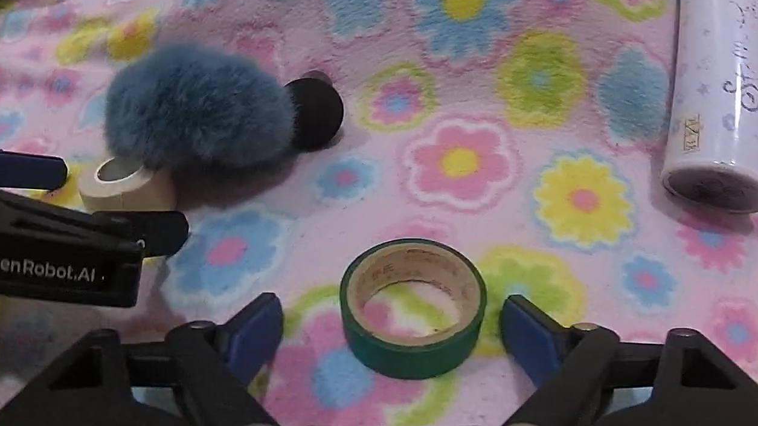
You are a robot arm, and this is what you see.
Let's figure out how wide the green tape roll at pixel x=400, y=260 is. No need to be exact. 45 mm.
In this picture, how far from the camera is the beige tape roll at pixel x=115, y=183? No need to be exact. 177 mm.
depth from camera for the green tape roll at pixel x=400, y=260
No need to be exact. 160 mm.
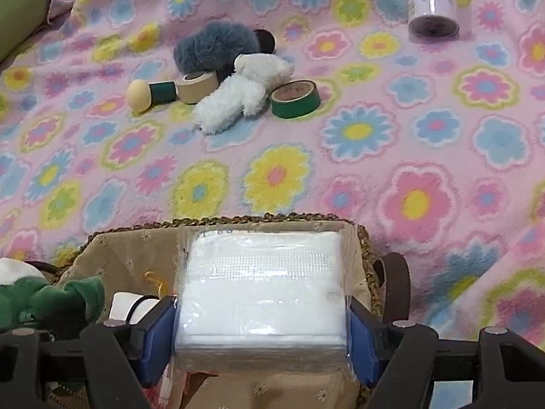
In this picture, how far from the camera is the green tape roll at pixel x=298, y=98? No need to be exact. 391 mm.
depth from camera for the beige tape roll at pixel x=194, y=85
No need to be exact. 461 mm.
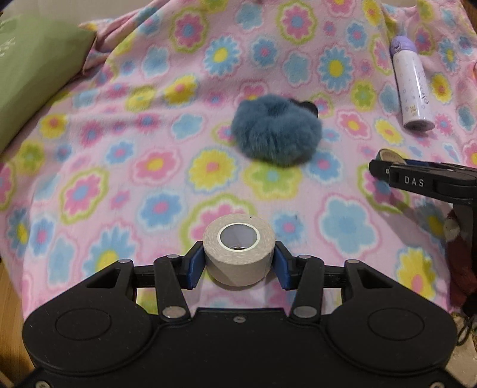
In this picture, how far from the camera is the beige tape roll at pixel x=239, y=243? No need to be exact. 147 mm.
depth from camera for the flowered blanket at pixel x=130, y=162
No need to be exact. 248 mm.
